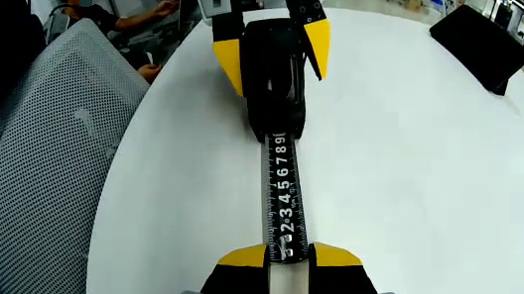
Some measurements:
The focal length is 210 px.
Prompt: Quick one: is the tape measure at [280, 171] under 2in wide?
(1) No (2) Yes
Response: 2

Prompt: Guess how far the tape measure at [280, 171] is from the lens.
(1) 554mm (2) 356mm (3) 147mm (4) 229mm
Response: 3

